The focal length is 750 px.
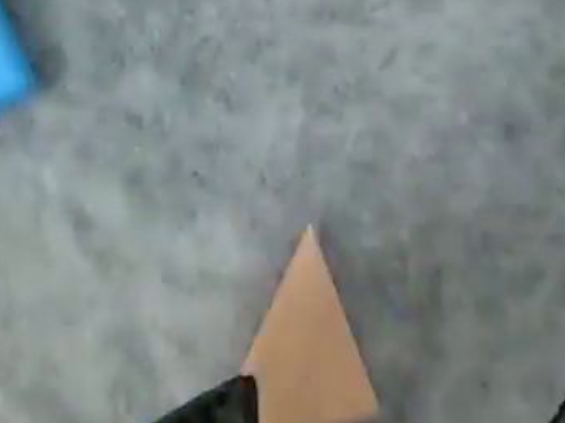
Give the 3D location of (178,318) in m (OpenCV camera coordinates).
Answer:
(-0.021, 0.021, 0.147)

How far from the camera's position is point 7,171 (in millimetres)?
143

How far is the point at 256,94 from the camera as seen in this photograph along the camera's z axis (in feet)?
0.475

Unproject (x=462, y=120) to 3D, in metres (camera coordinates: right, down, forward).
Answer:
(0.035, -0.018, 0.148)

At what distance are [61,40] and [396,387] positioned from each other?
9.4cm

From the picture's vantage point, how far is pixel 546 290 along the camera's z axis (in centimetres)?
15.2

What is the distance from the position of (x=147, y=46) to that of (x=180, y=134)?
0.017 meters

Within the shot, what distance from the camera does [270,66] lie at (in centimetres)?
14.5

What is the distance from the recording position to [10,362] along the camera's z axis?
0.145 meters

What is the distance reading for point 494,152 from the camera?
14.9cm

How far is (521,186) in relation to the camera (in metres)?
0.150

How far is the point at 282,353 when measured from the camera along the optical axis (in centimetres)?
14.0

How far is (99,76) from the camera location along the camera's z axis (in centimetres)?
14.3

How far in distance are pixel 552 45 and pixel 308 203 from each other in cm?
5.6

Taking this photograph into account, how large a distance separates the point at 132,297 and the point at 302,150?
0.143 feet

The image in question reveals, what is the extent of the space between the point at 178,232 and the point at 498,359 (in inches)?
2.78

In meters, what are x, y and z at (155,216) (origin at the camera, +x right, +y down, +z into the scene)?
(-0.024, 0.001, 0.145)

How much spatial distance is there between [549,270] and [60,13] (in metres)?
0.107
